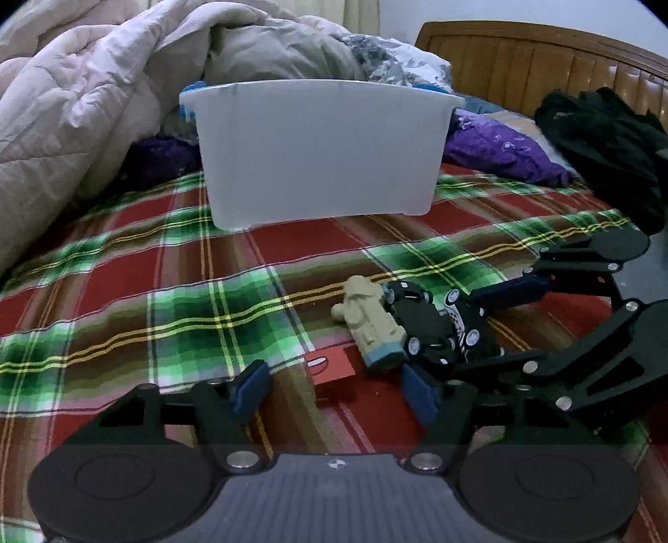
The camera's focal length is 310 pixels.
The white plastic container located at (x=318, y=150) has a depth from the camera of 0.26 meters.
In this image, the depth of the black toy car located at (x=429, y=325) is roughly 0.17 meters.
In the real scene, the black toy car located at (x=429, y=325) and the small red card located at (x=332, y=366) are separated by 0.06 meters, point to point.
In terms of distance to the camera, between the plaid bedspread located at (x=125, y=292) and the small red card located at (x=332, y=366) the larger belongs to the plaid bedspread.
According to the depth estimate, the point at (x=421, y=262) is 0.24 meters from the camera.
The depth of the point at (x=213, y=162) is 0.24 meters.
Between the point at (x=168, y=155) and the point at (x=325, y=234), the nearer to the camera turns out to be the point at (x=325, y=234).
